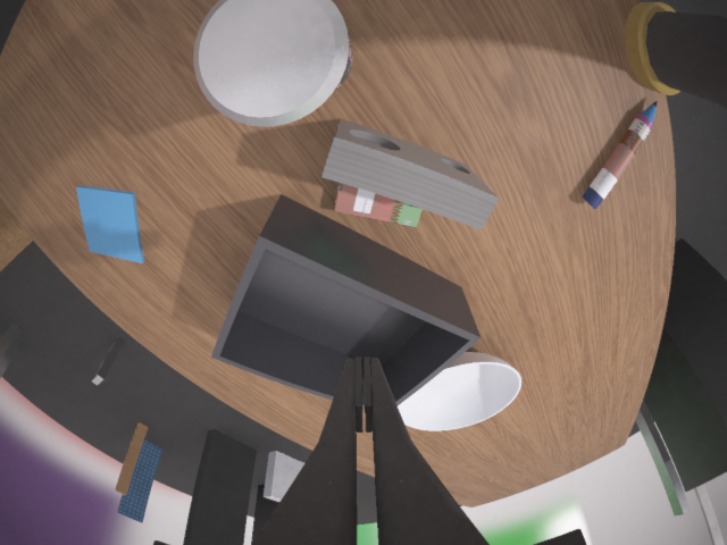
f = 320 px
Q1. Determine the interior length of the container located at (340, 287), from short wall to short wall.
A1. about 179 mm

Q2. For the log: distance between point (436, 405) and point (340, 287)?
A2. about 245 mm

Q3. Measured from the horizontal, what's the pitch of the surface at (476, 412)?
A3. about 62°

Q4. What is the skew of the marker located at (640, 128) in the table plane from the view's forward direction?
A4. about 30°

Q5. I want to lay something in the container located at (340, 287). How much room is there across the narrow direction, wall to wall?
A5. about 131 mm

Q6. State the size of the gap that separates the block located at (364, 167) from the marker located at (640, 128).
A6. about 122 mm

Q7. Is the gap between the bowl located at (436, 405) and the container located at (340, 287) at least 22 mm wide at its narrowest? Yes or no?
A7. no

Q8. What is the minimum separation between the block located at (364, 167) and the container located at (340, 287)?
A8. about 53 mm

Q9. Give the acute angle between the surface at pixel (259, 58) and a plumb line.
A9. about 90°

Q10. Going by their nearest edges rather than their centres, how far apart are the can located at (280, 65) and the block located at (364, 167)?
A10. about 22 mm

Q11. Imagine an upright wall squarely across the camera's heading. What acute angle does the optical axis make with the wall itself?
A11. about 36°

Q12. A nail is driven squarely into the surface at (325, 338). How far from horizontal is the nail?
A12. about 89°

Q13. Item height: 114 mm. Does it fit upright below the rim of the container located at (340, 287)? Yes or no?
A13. no

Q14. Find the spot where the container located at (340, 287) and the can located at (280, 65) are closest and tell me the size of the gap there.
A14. about 82 mm

